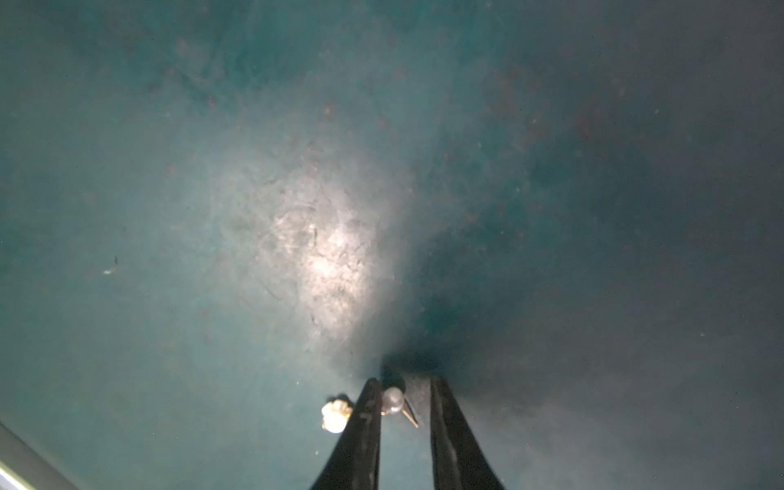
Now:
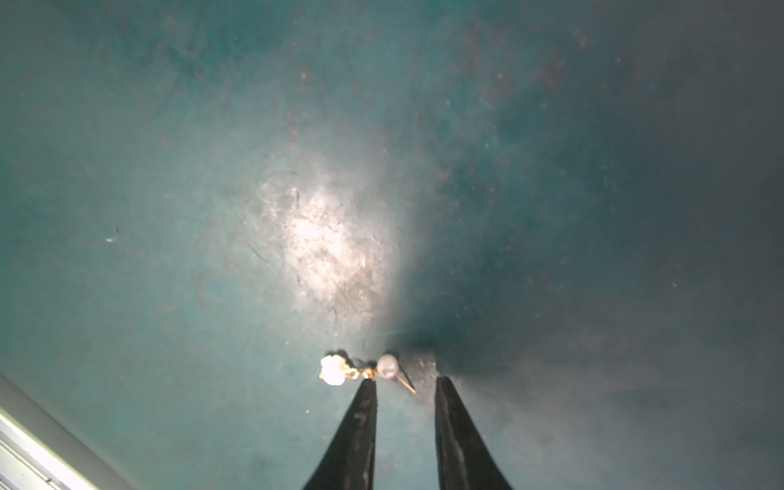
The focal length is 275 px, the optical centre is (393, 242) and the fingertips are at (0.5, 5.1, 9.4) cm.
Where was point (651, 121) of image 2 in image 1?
[687, 173]
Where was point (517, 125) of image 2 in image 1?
[551, 171]
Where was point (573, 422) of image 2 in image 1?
[592, 467]
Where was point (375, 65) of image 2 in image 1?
[404, 103]
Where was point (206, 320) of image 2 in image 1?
[211, 357]
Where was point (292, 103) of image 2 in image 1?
[314, 137]
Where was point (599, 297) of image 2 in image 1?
[623, 345]
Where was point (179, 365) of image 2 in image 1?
[179, 403]
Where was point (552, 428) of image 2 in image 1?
[572, 472]
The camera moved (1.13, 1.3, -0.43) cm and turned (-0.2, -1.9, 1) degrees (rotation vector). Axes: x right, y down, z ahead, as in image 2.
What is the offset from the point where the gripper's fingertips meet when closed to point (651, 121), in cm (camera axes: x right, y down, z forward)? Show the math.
Same point in image 1: (687, 173)
Lens distortion: small
Without the rotation = (687, 173) rotated by (0.2, 1.9, -1) degrees = (706, 164)
Shift in x = 706 - 651 = 55 px
Pixels from centre = 706 - 393 = 313 px
Depth = (focal length · move right - pixels from centre · move ahead) / shift = (275 · 1.13 - 313 · (-0.43)) / 55 = (310.75 - (-134.59)) / 55 = 445.34 / 55 = 8.1 cm
Right of the camera ≈ 7.7 cm
Down from the camera ≈ -3.3 cm
Offset = (right, down, depth) - fingertips = (7.7, -3.3, 8.1) - (0.5, 5.1, 9.4) = (7.2, -8.4, -1.3) cm
Between the fingers? no
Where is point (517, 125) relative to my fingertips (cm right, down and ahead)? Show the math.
Same point in image 1: (551, 171)
Lens distortion: small
Without the rotation = (551, 171) rotated by (0.2, 1.9, -1) degrees = (562, 166)
Shift in x = 562 - 517 = 45 px
Pixels from centre = 562 - 393 = 169 px
Depth = (focal length · move right - pixels from centre · move ahead) / shift = (275 · 1.13 - 169 · (-0.43)) / 45 = (310.75 - (-72.67)) / 45 = 383.42 / 45 = 8.5 cm
Right of the camera ≈ 3.9 cm
Down from the camera ≈ -3.4 cm
Offset = (right, down, depth) - fingertips = (3.9, -3.4, 8.5) - (0.5, 5.1, 9.4) = (3.4, -8.5, -0.9) cm
Between the fingers? no
